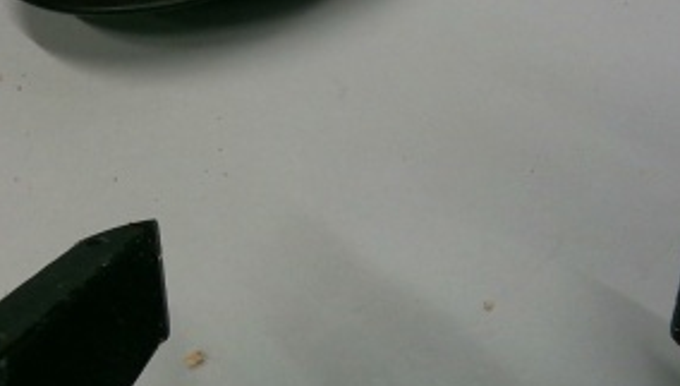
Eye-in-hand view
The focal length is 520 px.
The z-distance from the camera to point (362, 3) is 18 cm.
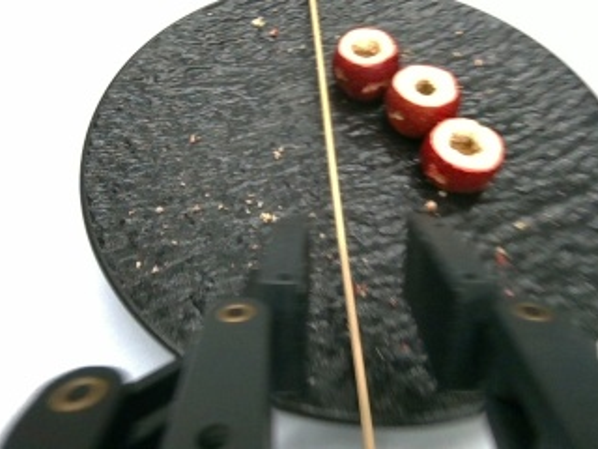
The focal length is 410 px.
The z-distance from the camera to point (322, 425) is 12 cm.
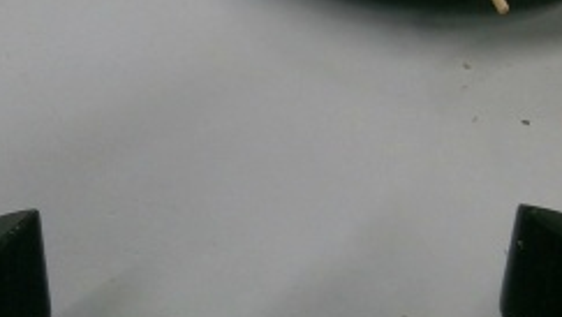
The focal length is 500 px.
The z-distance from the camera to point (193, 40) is 17 cm.
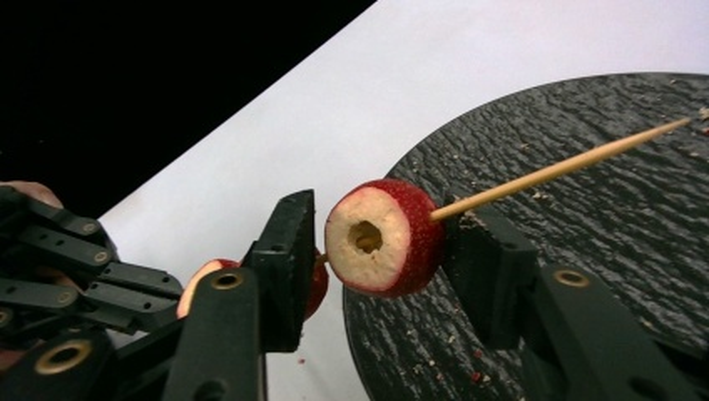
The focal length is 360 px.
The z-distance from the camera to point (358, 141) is 30 cm.
